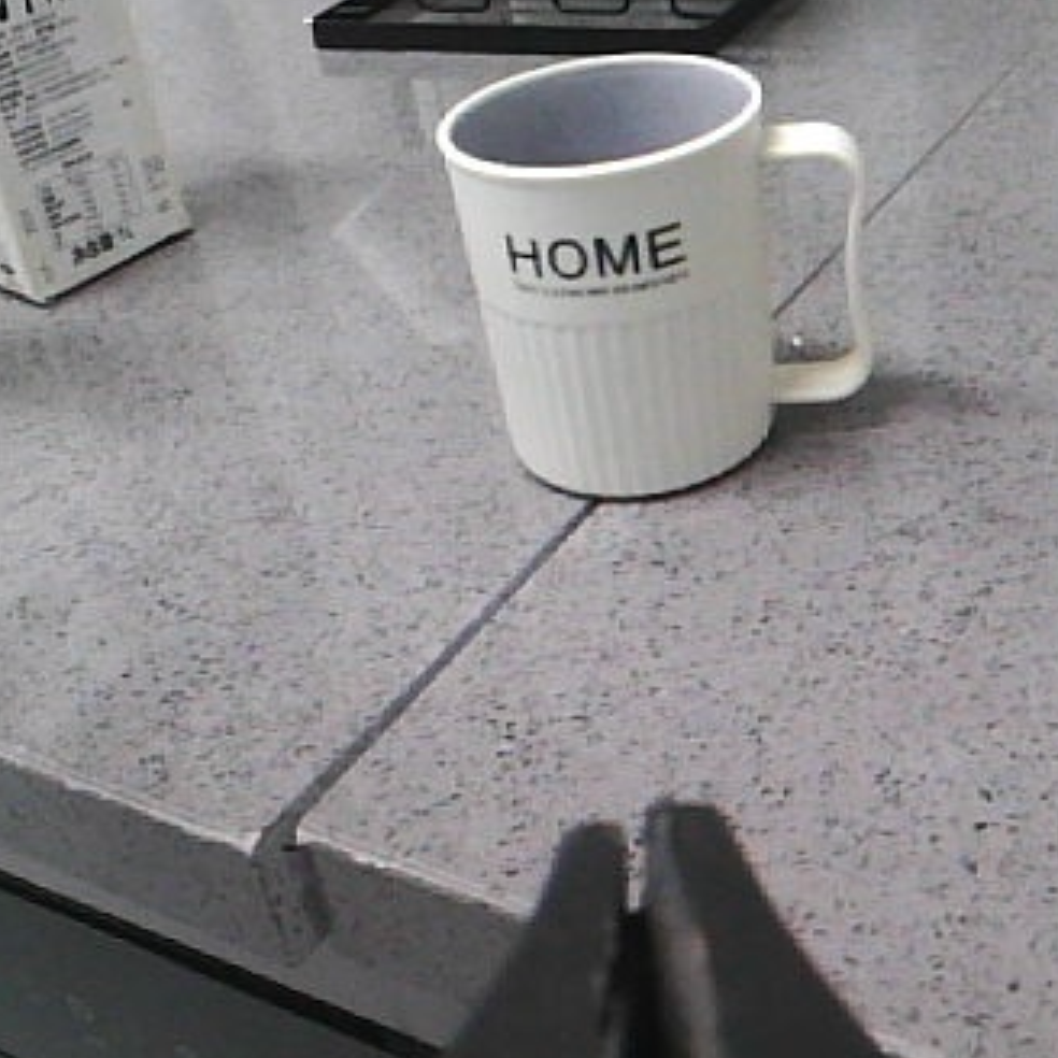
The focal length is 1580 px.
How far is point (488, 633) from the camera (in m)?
0.388
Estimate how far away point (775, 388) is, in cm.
43.6
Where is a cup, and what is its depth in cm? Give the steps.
Location: (614, 288)
Endpoints: (623, 55), (729, 474)
Size in the image = sqrt((729 - 623)^2 + (474 - 55)^2) = 432 px
Real size ≈ 11.5 cm
Distance from the camera = focal length * real size / size in the image = 1580 * 11.5 / 432 = 42.1 cm
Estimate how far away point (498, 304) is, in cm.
40.5
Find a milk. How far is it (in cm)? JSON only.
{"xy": [11, 75], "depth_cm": 54.6}
